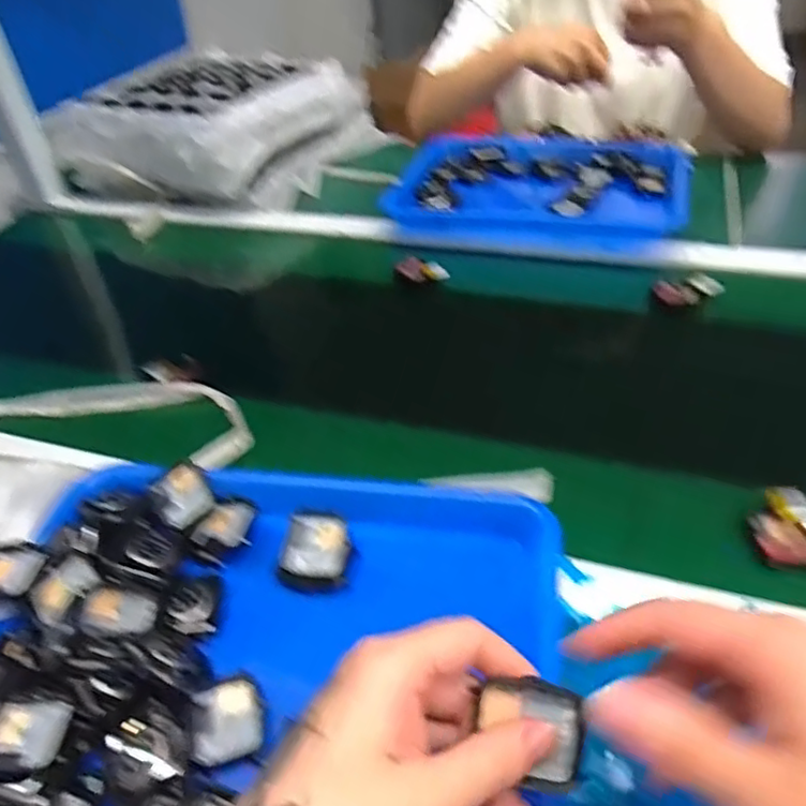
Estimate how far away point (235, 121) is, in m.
0.894
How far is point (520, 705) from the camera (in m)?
0.254
